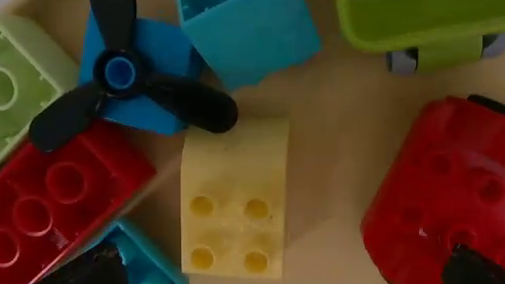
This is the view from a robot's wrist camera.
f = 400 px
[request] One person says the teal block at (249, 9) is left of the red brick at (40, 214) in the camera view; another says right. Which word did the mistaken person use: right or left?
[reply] left
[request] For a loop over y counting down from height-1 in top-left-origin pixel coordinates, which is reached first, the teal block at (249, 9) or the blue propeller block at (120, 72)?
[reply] the blue propeller block
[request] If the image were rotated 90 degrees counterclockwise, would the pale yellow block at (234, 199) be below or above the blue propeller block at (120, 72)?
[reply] above
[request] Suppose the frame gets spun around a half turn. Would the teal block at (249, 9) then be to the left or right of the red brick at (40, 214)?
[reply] left
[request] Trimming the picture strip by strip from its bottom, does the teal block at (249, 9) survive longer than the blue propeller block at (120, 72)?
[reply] yes
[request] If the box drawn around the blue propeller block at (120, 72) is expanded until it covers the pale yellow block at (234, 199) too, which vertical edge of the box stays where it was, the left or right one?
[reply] left
